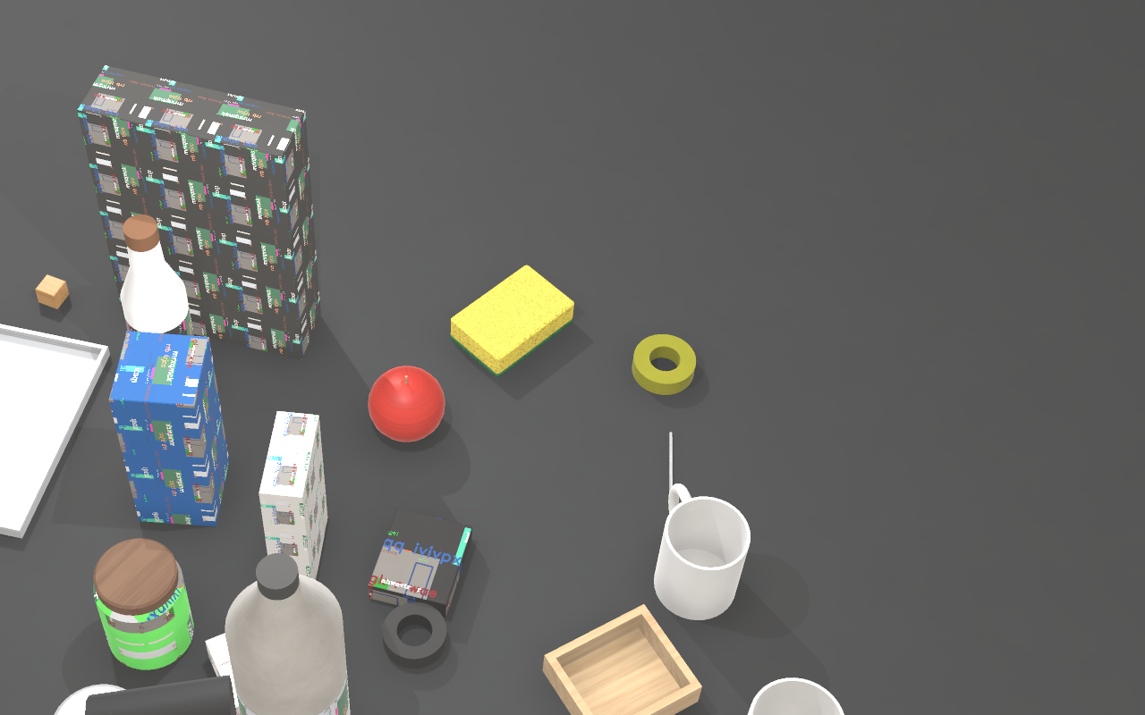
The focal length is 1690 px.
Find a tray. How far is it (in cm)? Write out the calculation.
Position in the image: (623, 670)
Edge pixels: (566, 706), (675, 650)
Apparent size = sqrt((675 - 566)^2 + (706 - 650)^2) = 123 px
Physical size ≈ 11.1 cm
Depth = focal length * physical size / apparent size = 1690 * 11.1 / 123 = 152.5 cm
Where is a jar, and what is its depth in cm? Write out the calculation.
Position in the image: (143, 603)
Edge pixels: (99, 614), (186, 593)
Apparent size = sqrt((186 - 99)^2 + (614 - 593)^2) = 89 px
Physical size ≈ 7.3 cm
Depth = focal length * physical size / apparent size = 1690 * 7.3 / 89 = 138.6 cm
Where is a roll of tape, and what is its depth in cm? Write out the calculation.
Position in the image: (411, 618)
Edge pixels: (414, 602), (414, 668)
Apparent size = 668 - 602 = 66 px
Physical size ≈ 6.1 cm
Depth = focal length * physical size / apparent size = 1690 * 6.1 / 66 = 156.2 cm
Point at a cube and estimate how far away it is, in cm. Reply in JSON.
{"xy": [52, 291], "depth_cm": 172.4}
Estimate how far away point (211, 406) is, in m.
1.523
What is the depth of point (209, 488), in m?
1.544
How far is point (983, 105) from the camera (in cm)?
202.3
